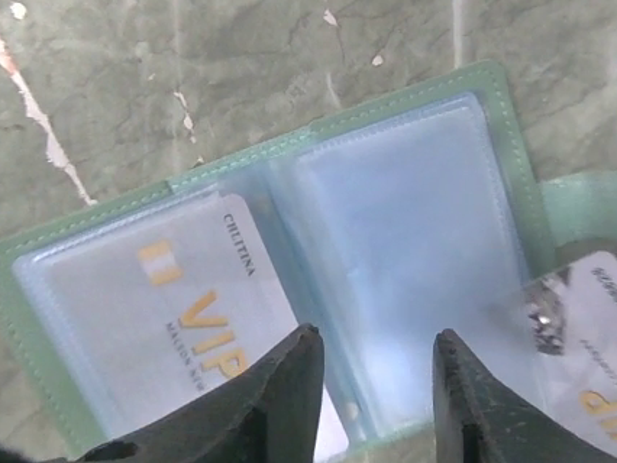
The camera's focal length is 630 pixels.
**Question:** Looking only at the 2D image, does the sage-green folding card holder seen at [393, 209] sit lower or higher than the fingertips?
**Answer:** Higher.

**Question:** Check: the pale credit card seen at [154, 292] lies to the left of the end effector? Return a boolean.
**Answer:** True

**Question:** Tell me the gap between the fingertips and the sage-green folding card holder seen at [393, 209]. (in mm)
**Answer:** Approximately 46 millimetres.

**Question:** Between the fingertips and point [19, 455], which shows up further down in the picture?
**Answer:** Point [19, 455].

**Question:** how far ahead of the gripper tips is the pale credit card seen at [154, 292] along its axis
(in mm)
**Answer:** Approximately 20 millimetres.

